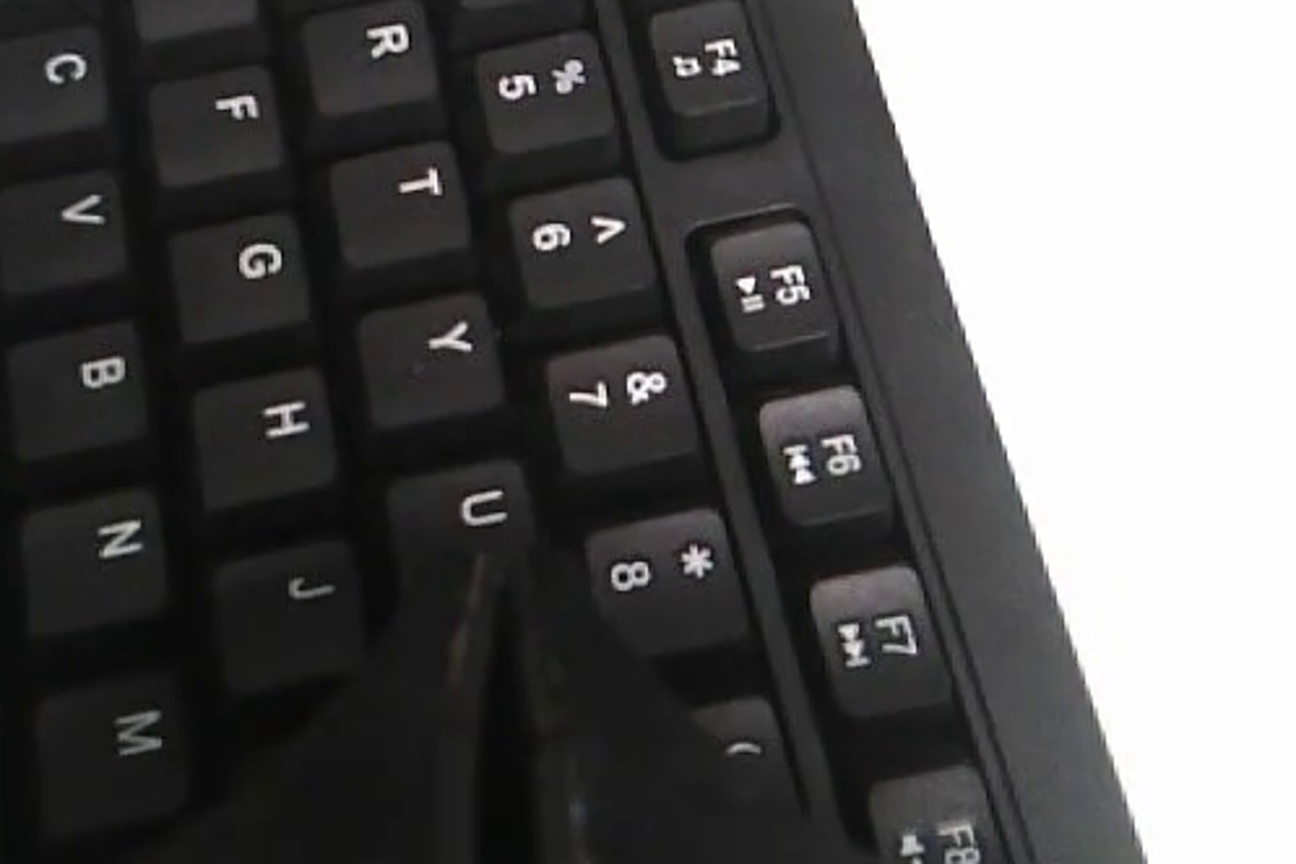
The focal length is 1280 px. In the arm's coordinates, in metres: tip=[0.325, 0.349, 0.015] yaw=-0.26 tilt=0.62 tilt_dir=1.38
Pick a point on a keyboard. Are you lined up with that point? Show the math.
Keyboard: at (235, 196)
Spot straight below the gripper: (502, 711)
Gap right in the picture ~ -0.031 m
Gap up in the picture ~ 0.056 m
Picture right, in the arm's axes = (cos(yaw), sin(yaw)) = (cos(-0.26), sin(-0.26)) = (0.966, -0.257)
Picture up, in the arm's axes = (-sin(yaw), cos(yaw)) = (0.257, 0.966)
Move = gap right * picture right + gap up * picture up = -0.031 * (0.966, -0.257) + 0.056 * (0.257, 0.966) = (-0.016, 0.062) m
Goal = tip + move = (0.325, 0.349) + (-0.016, 0.062) = (0.309, 0.411) m
Distance to move = sqrt((-0.016)**2 + 0.062**2) = 0.064 m
Lined up (within 0.02 m)? 0.064 >= 0.02, so no
